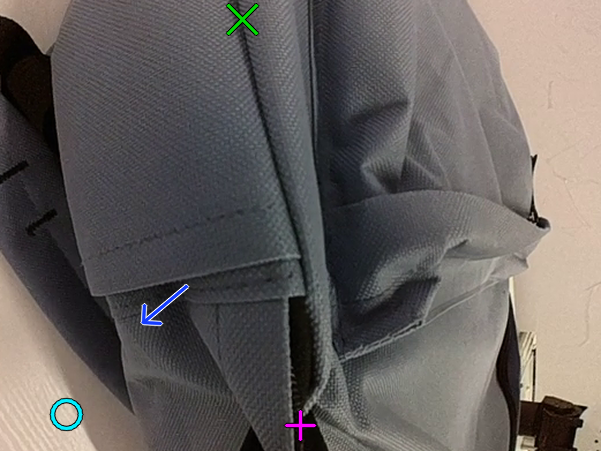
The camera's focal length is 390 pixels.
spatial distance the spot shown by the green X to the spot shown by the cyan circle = 7.0in
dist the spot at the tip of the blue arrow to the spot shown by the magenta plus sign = 1.8in
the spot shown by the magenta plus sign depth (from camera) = 2.9in
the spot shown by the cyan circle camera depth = 5.7in
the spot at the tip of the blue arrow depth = 3.6in
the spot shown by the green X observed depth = 3.1in
